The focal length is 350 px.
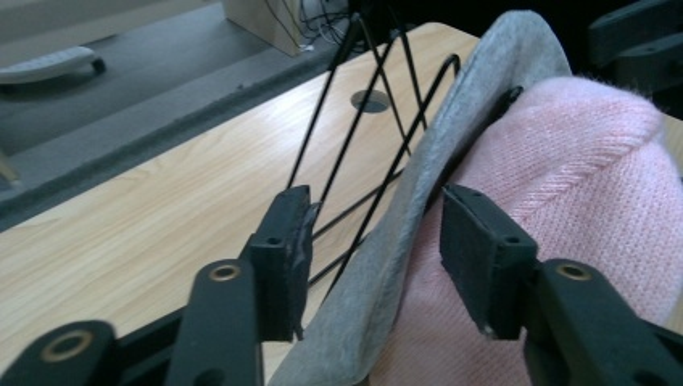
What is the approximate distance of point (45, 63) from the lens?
1.313 metres

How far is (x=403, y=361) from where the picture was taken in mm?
130

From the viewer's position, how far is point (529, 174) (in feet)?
0.355

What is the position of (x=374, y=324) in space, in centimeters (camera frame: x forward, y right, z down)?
(12.2, 1.1, 4.6)

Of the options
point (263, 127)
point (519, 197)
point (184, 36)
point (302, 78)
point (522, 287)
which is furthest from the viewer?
point (184, 36)

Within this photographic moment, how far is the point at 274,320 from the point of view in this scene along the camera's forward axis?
0.079m

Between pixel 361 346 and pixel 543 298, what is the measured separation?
0.250 feet

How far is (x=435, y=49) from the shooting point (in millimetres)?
513

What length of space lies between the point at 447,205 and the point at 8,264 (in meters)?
0.347

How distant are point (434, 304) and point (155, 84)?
161.7cm

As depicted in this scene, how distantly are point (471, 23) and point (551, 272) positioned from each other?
151.5 cm

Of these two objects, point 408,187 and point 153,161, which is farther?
point 153,161

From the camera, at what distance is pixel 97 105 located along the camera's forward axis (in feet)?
4.386

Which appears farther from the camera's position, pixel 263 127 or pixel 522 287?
pixel 263 127

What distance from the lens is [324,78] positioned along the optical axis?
1.495 feet

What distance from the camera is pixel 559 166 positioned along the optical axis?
10.1 cm

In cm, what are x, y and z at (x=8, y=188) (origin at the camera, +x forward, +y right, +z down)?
(107.0, -102.7, -1.3)

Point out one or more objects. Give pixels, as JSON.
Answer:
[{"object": "wire rack", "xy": [356, 118]}]
